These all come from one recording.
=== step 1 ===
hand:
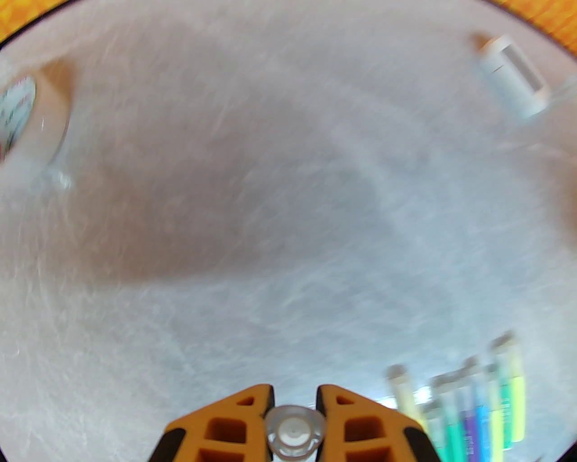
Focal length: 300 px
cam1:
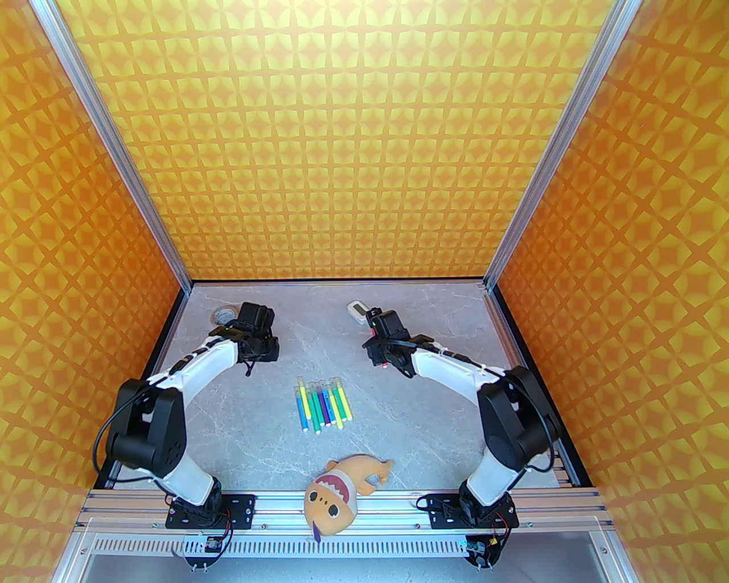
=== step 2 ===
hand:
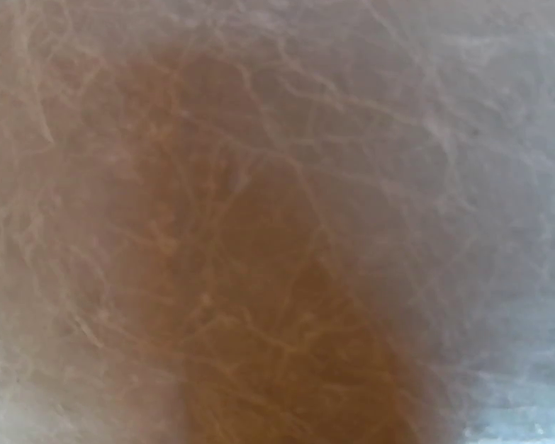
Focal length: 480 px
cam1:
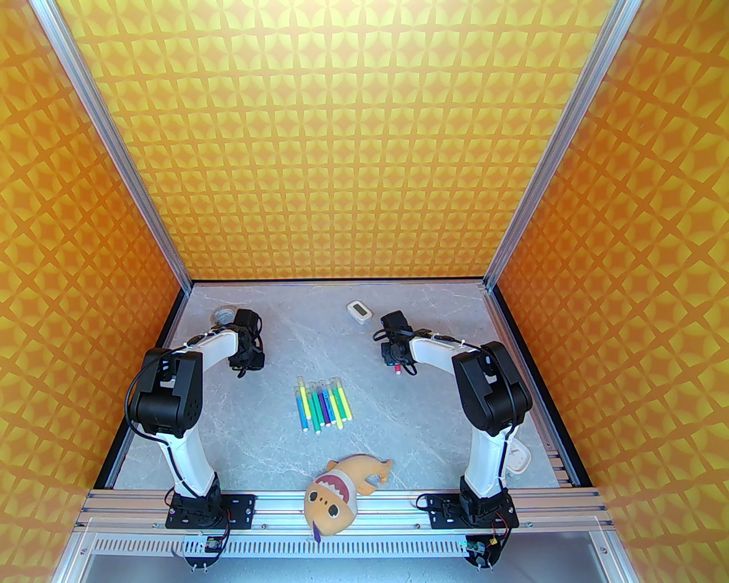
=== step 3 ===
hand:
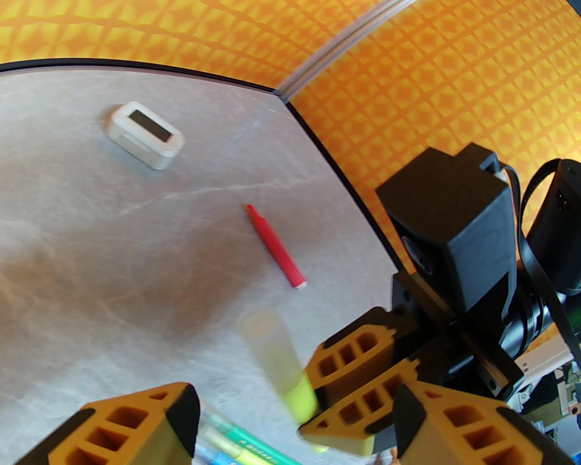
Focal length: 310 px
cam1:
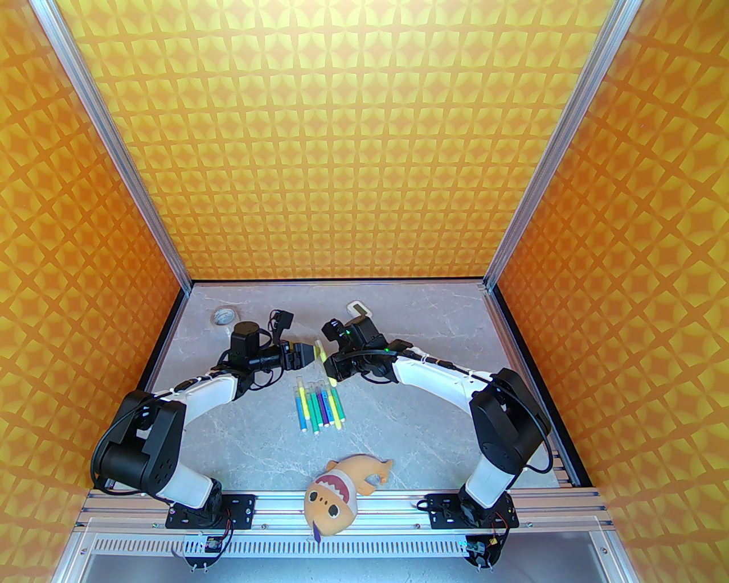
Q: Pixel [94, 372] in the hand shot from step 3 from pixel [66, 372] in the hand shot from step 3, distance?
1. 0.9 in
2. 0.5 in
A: 1
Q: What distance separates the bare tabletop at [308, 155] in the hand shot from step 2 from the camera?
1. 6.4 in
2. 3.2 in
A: 2
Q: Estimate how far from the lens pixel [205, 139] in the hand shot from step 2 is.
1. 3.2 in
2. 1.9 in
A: 1
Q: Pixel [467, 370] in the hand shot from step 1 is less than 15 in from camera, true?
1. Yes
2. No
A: 1
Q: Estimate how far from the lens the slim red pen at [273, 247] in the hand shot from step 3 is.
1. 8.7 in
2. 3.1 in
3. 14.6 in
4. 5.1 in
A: 3
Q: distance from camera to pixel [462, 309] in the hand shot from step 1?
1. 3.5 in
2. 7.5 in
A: 2
